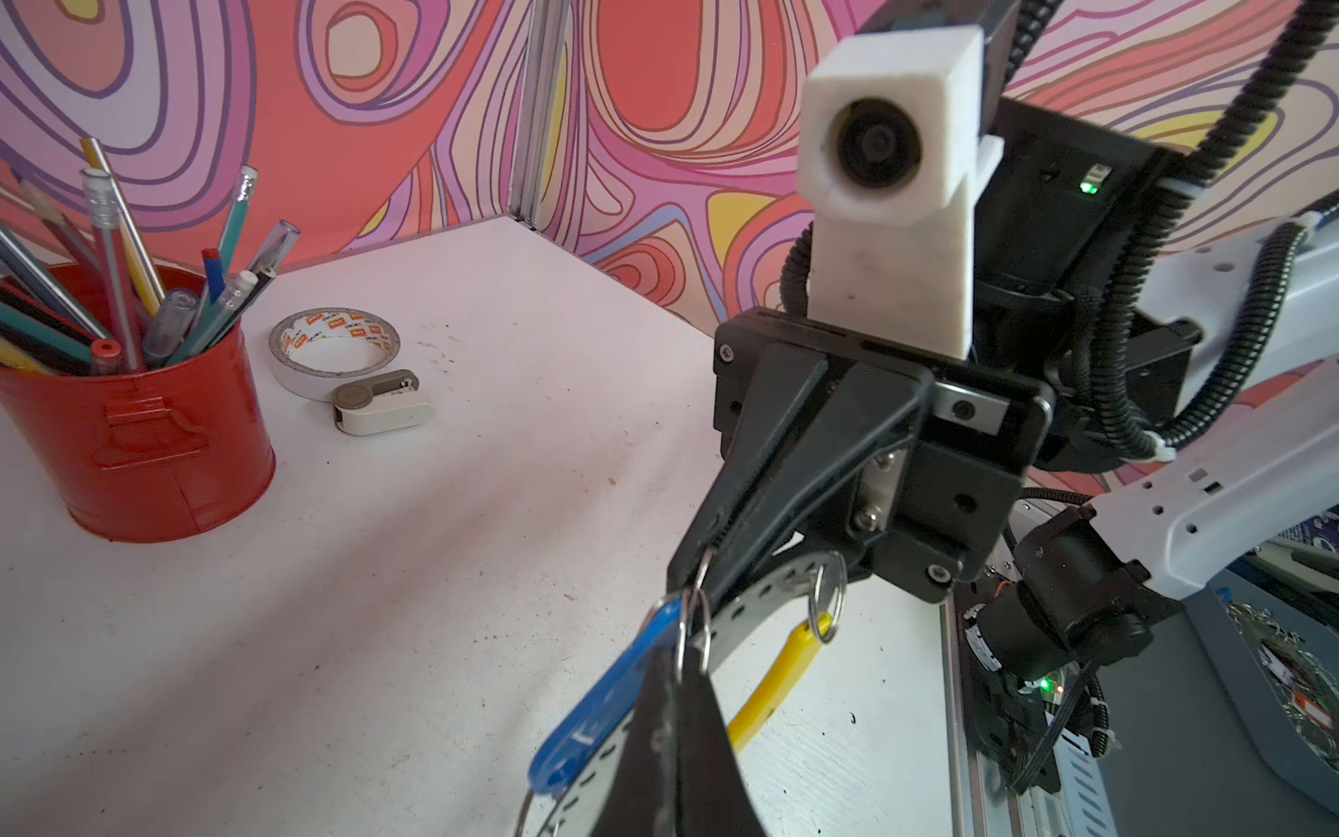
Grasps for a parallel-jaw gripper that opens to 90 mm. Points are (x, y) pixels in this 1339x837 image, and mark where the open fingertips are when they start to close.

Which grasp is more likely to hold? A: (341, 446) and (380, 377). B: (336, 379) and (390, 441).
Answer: B

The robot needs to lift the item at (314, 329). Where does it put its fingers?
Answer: [[370, 354], [413, 350]]

